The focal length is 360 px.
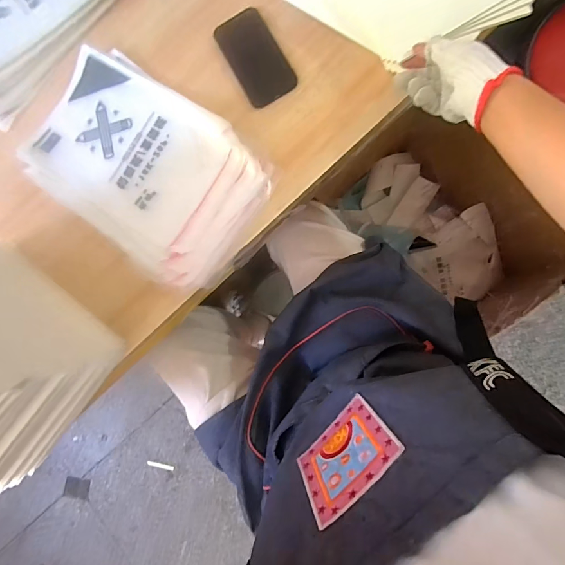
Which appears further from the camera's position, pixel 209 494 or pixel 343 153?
pixel 209 494

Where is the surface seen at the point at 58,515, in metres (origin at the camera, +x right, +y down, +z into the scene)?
(-0.809, 0.842, 1.312)

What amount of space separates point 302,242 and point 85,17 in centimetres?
47.9

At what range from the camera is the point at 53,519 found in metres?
1.308

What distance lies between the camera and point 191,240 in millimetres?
518

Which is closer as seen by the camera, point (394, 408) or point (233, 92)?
point (394, 408)

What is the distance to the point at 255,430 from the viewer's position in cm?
51.7

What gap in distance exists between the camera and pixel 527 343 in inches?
46.86

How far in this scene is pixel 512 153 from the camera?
1.206ft

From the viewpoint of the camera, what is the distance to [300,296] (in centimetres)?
52.9

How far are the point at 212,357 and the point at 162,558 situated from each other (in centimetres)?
111.1

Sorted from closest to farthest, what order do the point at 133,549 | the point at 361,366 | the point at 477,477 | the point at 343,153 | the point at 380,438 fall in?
the point at 477,477 < the point at 380,438 < the point at 361,366 < the point at 343,153 < the point at 133,549

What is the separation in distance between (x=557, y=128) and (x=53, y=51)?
0.681 m

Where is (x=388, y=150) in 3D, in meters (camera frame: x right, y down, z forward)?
(0.338, -0.422, 1.157)

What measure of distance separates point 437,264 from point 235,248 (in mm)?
838

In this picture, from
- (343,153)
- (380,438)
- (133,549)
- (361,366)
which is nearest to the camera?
(380,438)

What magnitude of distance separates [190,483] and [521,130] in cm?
139.7

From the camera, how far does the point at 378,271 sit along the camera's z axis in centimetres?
52.7

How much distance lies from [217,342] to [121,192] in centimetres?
28.5

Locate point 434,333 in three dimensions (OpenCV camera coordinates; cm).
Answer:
(19.8, 6.7, 47.3)

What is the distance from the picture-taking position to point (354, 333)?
509mm

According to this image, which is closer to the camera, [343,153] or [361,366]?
[361,366]

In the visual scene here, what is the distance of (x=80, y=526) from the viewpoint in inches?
51.43
